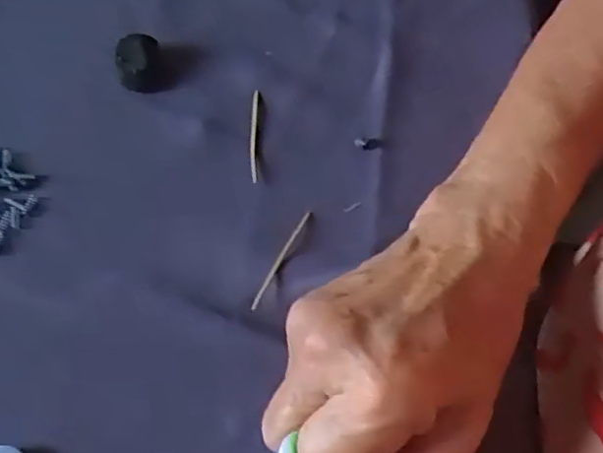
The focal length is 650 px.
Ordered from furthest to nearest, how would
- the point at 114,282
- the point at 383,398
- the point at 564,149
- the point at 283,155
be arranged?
1. the point at 283,155
2. the point at 114,282
3. the point at 564,149
4. the point at 383,398

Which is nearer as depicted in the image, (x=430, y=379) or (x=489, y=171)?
(x=430, y=379)

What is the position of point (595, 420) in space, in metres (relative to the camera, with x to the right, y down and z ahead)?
(0.108, 0.072, 0.238)

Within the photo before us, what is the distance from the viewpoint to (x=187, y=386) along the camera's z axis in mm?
262

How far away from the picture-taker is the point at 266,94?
13.79 inches

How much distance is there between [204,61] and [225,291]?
0.143 meters

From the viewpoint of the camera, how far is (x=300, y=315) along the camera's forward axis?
222 millimetres

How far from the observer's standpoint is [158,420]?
0.255 metres

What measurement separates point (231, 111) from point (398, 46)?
10.8 cm

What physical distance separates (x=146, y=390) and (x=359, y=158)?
156mm

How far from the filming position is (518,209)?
231 mm

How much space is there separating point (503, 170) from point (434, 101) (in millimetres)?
113

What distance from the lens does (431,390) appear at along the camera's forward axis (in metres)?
0.197

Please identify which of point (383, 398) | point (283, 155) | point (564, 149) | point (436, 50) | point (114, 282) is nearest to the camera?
point (383, 398)

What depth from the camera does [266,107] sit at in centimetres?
34.4

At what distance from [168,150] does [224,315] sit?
9.4 centimetres

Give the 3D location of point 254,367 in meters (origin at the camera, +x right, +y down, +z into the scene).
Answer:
(-0.019, 0.058, 0.266)

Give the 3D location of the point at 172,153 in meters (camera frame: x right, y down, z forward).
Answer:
(-0.064, -0.037, 0.322)

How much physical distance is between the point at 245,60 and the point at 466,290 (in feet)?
0.682

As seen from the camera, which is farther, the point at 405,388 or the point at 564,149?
the point at 564,149

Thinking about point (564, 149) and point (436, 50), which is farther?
point (436, 50)

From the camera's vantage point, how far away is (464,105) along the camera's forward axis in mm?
348

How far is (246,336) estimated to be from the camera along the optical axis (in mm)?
274
